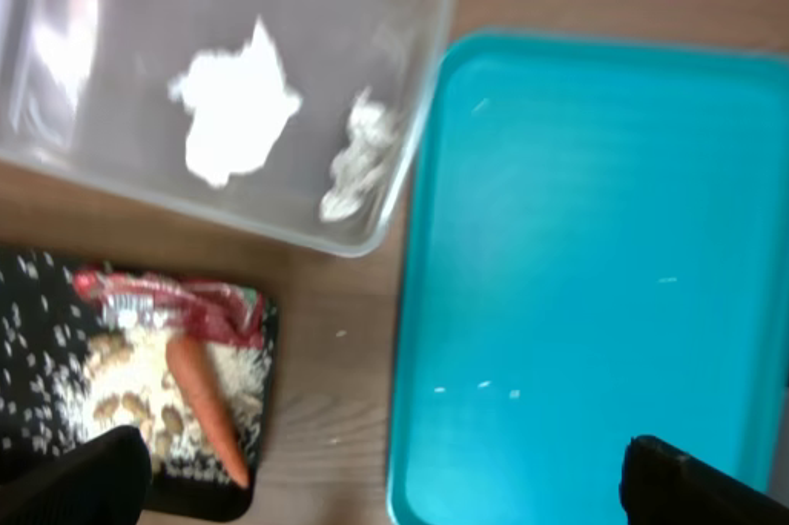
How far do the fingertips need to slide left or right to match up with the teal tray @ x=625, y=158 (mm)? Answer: About 187 mm to the right, I think.
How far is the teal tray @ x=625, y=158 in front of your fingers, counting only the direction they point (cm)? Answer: Looks like 32.0 cm.
